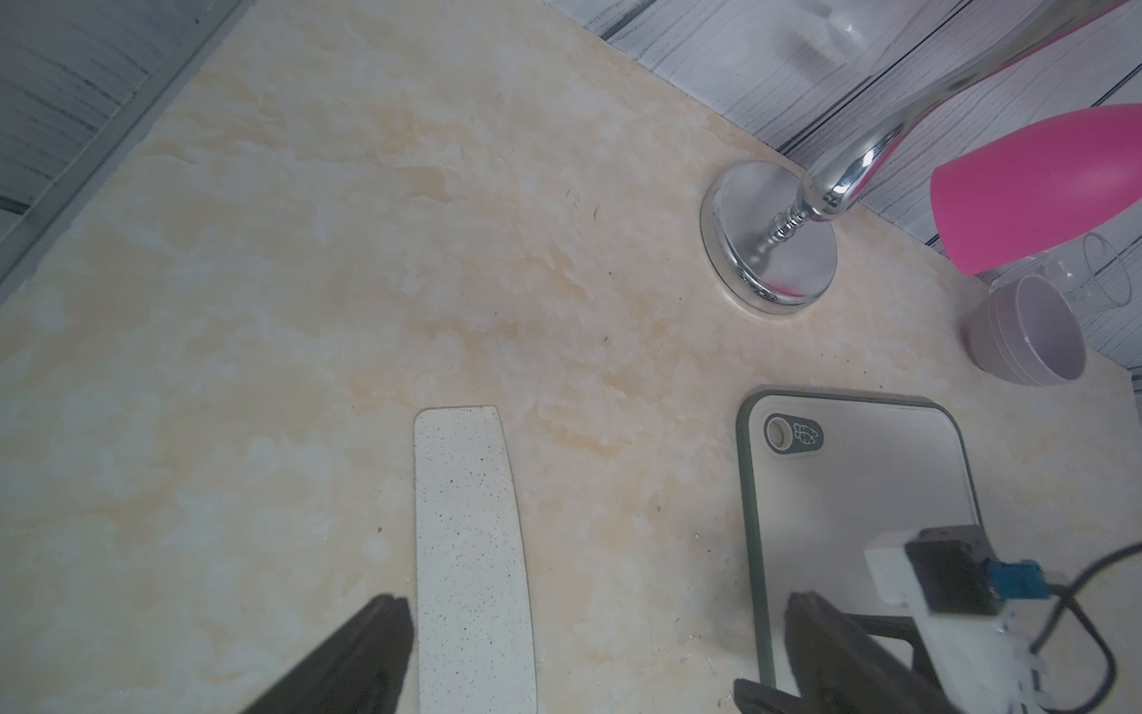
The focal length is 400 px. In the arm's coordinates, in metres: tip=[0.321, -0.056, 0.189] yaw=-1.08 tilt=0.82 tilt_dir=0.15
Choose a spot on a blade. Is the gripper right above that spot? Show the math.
Blade: at (468, 557)
Spot straight below the gripper: (481, 528)
Offset right in the picture ≈ -0.007 m
Offset up in the picture ≈ -0.015 m
Picture right, in the arm's axes = (cos(yaw), sin(yaw)) = (cos(-1.08), sin(-1.08)) = (0.471, -0.882)
Picture up, in the arm's axes = (-sin(yaw), cos(yaw)) = (0.882, 0.471)
Move = offset right * picture right + offset up * picture up = -0.007 * (0.471, -0.882) + (-0.015) * (0.882, 0.471) = (-0.017, -0.001) m
New position = tip + move = (0.321, -0.056) + (-0.017, -0.001) = (0.304, -0.057) m
Length of the move = sqrt((-0.017)^2 + (-0.001)^2) = 0.017 m
Lined up (within 0.02 m)? 0.017 < 0.02, so yes
